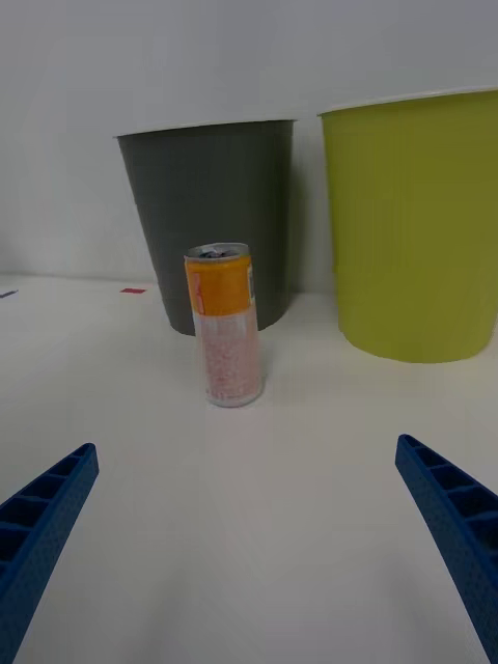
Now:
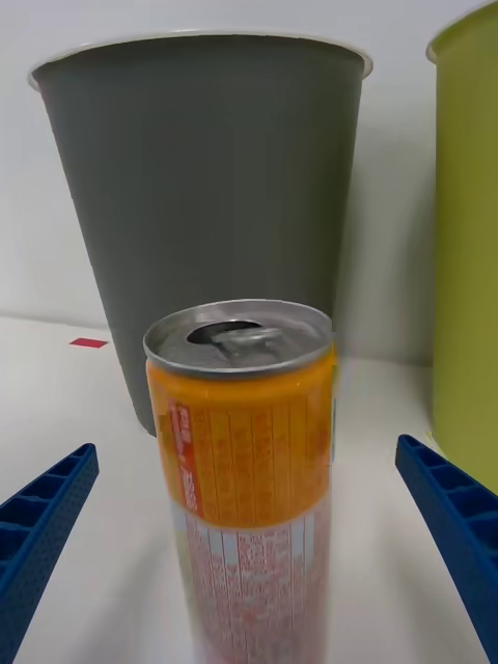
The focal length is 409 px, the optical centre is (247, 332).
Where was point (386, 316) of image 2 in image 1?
[328, 263]
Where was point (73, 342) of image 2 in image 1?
[123, 291]
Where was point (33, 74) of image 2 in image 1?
[117, 137]
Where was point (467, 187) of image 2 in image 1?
[331, 187]
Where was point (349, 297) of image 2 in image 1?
[303, 251]
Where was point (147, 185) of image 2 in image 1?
[177, 192]
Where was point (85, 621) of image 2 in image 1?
[158, 392]
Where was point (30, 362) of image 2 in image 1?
[96, 303]
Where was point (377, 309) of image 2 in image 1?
[321, 258]
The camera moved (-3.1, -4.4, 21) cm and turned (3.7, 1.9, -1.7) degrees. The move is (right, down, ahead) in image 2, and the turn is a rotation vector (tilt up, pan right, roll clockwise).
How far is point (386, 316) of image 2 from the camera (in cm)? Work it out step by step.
Match in image 1: (328, 263)
Lens distortion: small
Without the rotation = (328, 263) rotated by (-3.7, -1.9, 1.7) degrees = (315, 292)
Shift in x = 315 - 386 = -71 px
Pixels from centre = 315 - 247 = 68 px
Depth = (focal length * move right - pixels from centre * move ahead) / shift = (409 * (-3.1) - 68 * 21) / (-71) = (-1267.9 - 1428) / (-71) = -2695.9 / (-71) = 38.0 cm
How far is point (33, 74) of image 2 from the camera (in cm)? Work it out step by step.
Match in image 1: (117, 137)
Lens distortion: small
Without the rotation = (117, 137) rotated by (-3.7, -1.9, 1.7) degrees = (111, 163)
Shift in y = 163 - 74 = 89 px
Pixels from centre = 163 - 332 = -169 px
Depth = (focal length * move down - pixels from centre * move ahead) / shift = (409 * (-4.4) - (-169) * 21) / 89 = (-1799.6 - (-3549)) / 89 = 1749.4 / 89 = 19.7 cm
